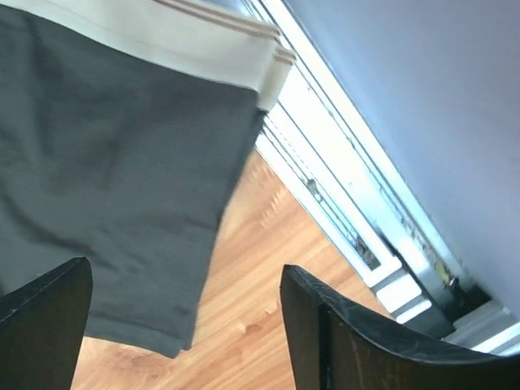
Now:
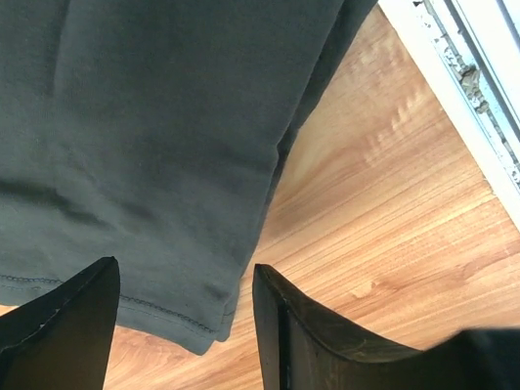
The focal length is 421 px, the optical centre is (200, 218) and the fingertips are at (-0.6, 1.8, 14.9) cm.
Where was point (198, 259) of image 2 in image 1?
[172, 288]
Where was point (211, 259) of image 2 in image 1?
[180, 288]
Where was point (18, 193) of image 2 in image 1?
[68, 247]
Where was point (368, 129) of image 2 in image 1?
[260, 208]
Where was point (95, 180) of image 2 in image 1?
[114, 239]
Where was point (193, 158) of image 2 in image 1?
[170, 224]
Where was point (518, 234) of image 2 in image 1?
[350, 266]
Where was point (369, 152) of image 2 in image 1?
[263, 220]
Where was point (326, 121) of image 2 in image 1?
[239, 204]
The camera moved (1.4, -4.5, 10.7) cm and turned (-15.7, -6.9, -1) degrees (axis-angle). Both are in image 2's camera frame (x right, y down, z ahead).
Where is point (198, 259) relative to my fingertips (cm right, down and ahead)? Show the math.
Match in image 1: (172, 288)
Lens distortion: small
Without the rotation = (172, 288) rotated by (15.7, 6.9, 1) degrees = (223, 172)
Disparity in y = 172 − 259 = -87 px
Pixels from centre = 172 − 218 = -46 px
Depth = (focal length × move down − pixels from centre × move ahead) / disparity = (421 × (-4.5) − (-46) × 10.7) / (-87) = (-1894.5 − (-492.2)) / (-87) = -1402.3 / (-87) = 16.1 cm
Right of the camera = (x − centre x) × depth / focal length = (198 − 200) × 16.1 / 421 = -0.1 cm
Down from the camera = (y − centre y) × depth / focal length = (259 − 218) × 16.1 / 421 = 1.6 cm
From the fingertips = (right, down, depth) − fingertips = (-0.1, 1.6, 16.1) − (-0.6, 1.8, 14.9) = (0.5, -0.2, 1.2) cm
Between the fingers? maybe
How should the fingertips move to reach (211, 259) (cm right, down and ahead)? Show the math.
Match in image 1: (180, 288)
Lens distortion: small
Without the rotation = (180, 288) rotated by (15.7, 6.9, 1) degrees = (231, 172)
Disparity in y = 172 − 259 = -87 px
Pixels from centre = 172 − 218 = -46 px
Depth = (focal length × move down − pixels from centre × move ahead) / disparity = (421 × (-4.5) − (-46) × 10.7) / (-87) = (-1894.5 − (-492.2)) / (-87) = -1402.3 / (-87) = 16.1 cm
Right of the camera = (x − centre x) × depth / focal length = (211 − 200) × 16.1 / 421 = 0.4 cm
Down from the camera = (y − centre y) × depth / focal length = (259 − 218) × 16.1 / 421 = 1.6 cm
From the fingertips = (right, down, depth) − fingertips = (0.4, 1.6, 16.1) − (-0.6, 1.8, 14.9) = (1.0, -0.2, 1.2) cm
Between the fingers? maybe
